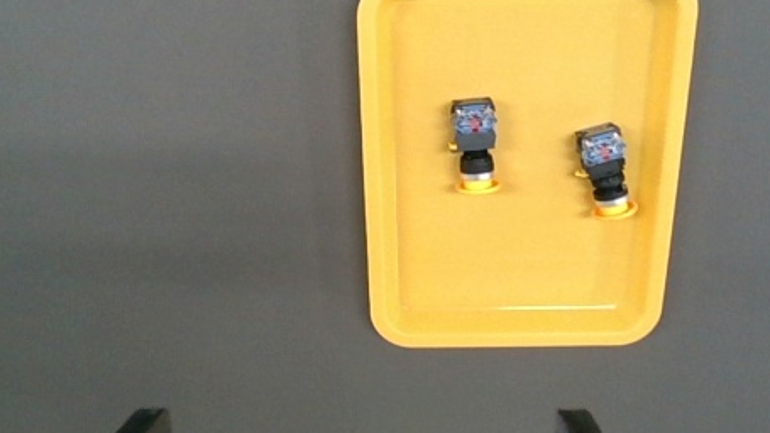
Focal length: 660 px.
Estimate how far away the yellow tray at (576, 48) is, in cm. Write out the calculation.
Real span ~ 26.2 cm
Edges: (365, 159), (679, 154)
Span in pixels = sqrt((679 - 365)**2 + (159 - 154)**2) = 314 px
Depth = focal length * real span / span in pixels = 660 * 26.2 / 314 = 55.1 cm
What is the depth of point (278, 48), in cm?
55.3
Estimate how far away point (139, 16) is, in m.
0.548
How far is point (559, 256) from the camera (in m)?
0.606
